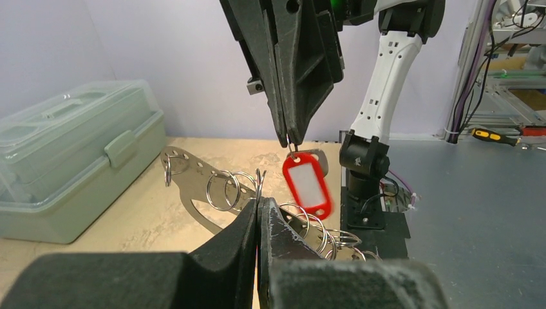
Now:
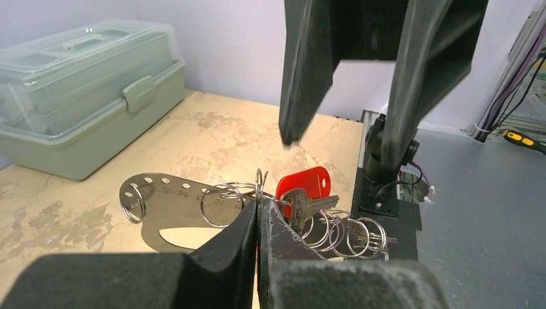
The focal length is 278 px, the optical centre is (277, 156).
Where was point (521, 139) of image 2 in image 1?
[489, 135]
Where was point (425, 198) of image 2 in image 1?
[409, 206]
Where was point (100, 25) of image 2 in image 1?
[78, 90]
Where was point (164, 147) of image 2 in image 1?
[151, 197]
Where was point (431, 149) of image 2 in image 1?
[408, 157]
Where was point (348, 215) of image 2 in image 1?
[338, 233]
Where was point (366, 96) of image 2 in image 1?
[340, 117]
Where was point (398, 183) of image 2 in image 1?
[382, 196]
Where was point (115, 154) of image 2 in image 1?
[103, 211]
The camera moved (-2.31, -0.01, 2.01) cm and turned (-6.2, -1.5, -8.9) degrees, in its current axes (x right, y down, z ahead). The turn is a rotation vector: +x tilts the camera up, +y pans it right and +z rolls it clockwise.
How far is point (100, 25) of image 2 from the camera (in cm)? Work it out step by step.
In image 1: (78, 90)
Lens distortion: small
With the camera's turn undone = (78, 90) rotated by (6.2, 1.5, 8.9) degrees = (97, 28)
Parallax in x = 97 - 100 = -3 px, too small to triangulate
Depth by eye ~ 70.1 cm
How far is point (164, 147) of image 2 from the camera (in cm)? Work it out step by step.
In image 1: (151, 197)
Lens distortion: small
With the camera's turn undone = (151, 197) rotated by (6.2, 1.5, 8.9) degrees = (158, 147)
Parallax in x = 158 - 164 = -6 px, too small to triangulate
Depth by eye ~ 65.0 cm
